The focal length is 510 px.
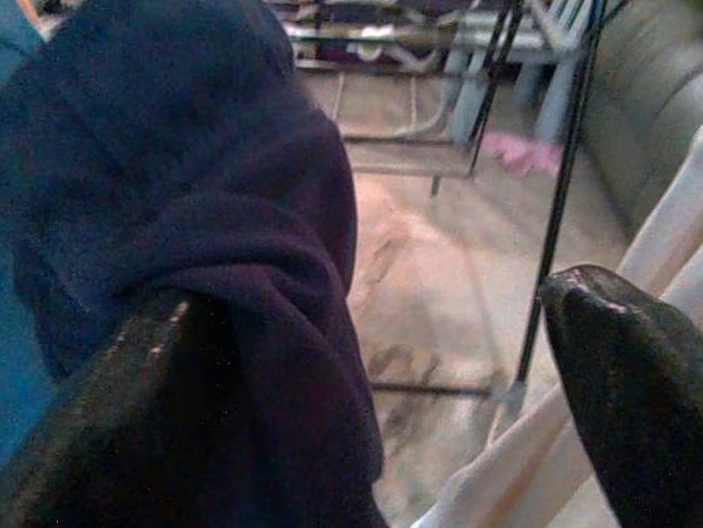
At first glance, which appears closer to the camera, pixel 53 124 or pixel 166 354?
pixel 166 354

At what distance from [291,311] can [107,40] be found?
0.200ft

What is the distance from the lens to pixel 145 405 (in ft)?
0.200

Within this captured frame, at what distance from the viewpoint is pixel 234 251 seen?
0.081 m

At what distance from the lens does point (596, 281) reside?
0.086 m

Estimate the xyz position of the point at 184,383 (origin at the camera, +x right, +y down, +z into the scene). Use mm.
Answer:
(-23, 16, 70)

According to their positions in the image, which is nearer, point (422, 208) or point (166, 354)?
point (166, 354)

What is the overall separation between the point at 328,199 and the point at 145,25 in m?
0.048

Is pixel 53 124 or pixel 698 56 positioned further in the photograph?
pixel 698 56

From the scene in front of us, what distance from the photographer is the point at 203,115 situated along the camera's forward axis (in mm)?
97

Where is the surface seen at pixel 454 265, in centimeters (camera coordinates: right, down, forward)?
(21.0, 0.2, 104.5)

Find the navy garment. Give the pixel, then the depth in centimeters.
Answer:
(192, 188), 9.2 centimeters

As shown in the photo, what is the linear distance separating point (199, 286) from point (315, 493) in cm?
3.8

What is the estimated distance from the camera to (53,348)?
0.098 meters

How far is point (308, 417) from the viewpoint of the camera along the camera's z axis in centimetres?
8.0

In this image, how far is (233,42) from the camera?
97 millimetres

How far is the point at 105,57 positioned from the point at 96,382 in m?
0.062

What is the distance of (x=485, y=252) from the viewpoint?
1.070 metres
